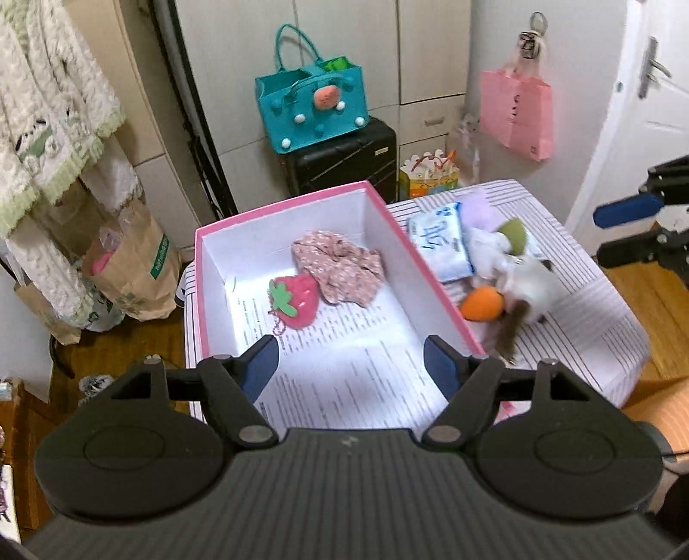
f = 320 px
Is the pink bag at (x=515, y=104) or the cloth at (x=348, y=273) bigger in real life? The pink bag.
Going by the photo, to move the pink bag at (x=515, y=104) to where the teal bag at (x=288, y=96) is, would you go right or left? Left.
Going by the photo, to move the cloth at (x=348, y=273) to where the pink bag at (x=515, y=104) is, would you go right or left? Right.
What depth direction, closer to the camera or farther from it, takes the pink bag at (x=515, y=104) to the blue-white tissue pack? Closer.
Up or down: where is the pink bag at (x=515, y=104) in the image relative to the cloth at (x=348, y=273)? Up.
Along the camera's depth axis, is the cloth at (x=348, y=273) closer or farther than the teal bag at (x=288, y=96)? Closer.
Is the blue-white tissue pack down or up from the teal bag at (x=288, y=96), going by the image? Down.
